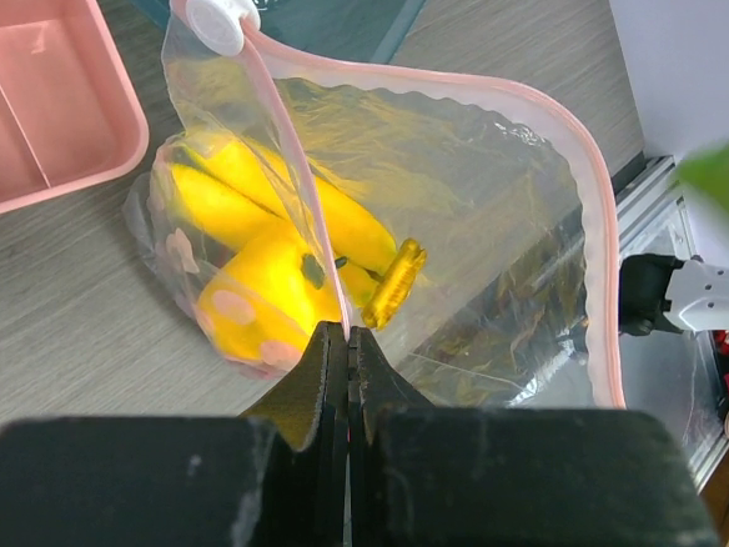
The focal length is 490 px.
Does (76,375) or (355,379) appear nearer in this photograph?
(355,379)

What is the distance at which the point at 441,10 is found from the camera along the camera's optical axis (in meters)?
0.511

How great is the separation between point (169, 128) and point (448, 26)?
0.316 meters

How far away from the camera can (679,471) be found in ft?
0.108

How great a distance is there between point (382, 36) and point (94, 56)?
21.1 cm

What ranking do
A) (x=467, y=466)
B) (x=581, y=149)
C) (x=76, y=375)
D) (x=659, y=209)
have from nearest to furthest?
(x=467, y=466), (x=581, y=149), (x=76, y=375), (x=659, y=209)

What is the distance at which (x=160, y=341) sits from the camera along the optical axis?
0.388 metres

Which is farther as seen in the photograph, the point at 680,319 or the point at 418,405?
the point at 680,319

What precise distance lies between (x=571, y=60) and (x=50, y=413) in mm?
679

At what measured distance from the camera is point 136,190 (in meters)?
0.357

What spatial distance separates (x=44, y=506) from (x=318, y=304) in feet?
0.767

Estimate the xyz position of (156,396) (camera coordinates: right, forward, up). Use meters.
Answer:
(-0.167, 0.389, -0.099)

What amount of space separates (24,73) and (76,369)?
8.29 inches

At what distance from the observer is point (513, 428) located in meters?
0.035

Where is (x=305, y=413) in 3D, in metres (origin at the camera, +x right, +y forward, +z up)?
(-0.010, 0.082, -0.023)

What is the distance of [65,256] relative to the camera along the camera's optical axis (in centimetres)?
34.9

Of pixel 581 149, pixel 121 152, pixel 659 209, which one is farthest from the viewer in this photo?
pixel 659 209

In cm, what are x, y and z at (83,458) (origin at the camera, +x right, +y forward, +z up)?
(-1.9, 3.2, -1.2)

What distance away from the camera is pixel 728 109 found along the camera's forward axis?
2.208 feet

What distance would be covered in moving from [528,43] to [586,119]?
0.139 m

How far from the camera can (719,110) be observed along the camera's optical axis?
2.236ft

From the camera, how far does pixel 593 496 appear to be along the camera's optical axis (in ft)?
0.103
